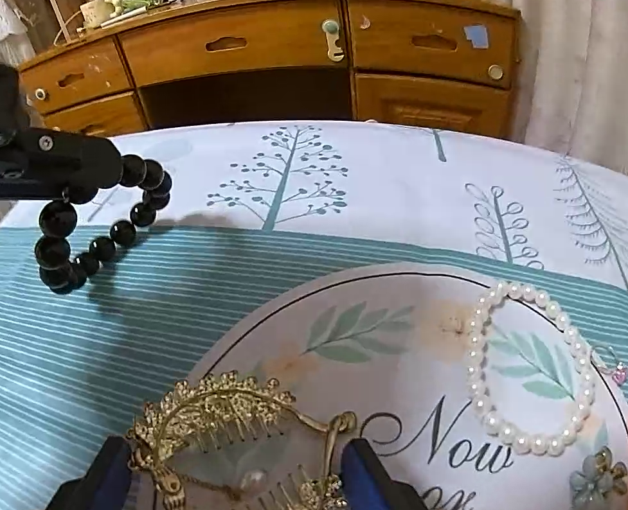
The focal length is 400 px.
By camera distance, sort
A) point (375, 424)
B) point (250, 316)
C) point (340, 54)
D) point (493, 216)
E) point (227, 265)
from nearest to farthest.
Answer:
point (375, 424), point (250, 316), point (227, 265), point (493, 216), point (340, 54)

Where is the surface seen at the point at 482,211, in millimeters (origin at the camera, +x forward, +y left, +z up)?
(218, -100, 29)

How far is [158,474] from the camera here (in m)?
0.103

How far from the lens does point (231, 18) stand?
711 millimetres

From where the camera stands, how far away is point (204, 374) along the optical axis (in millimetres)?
149

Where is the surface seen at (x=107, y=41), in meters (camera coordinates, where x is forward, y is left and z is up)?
(0.744, 0.441, 0.539)

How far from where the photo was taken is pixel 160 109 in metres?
0.879

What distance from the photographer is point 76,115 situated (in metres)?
0.880

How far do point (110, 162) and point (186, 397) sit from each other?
0.093m

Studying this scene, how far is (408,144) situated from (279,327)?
0.180 meters

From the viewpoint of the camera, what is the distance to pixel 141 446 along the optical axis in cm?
10.7

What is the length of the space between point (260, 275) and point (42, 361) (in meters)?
0.119

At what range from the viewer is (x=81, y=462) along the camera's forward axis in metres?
0.119

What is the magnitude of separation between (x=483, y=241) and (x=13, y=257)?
305 mm

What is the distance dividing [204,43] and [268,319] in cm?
79.3

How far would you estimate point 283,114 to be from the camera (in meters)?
0.863

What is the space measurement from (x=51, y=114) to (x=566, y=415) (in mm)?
1201

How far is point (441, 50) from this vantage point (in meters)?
0.697

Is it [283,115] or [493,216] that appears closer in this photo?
[493,216]

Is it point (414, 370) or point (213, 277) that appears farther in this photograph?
point (213, 277)

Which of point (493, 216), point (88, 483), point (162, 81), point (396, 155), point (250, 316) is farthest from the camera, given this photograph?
point (162, 81)

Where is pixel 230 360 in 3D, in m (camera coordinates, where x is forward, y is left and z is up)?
(0.154, 0.034, -0.043)

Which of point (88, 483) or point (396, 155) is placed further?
point (396, 155)
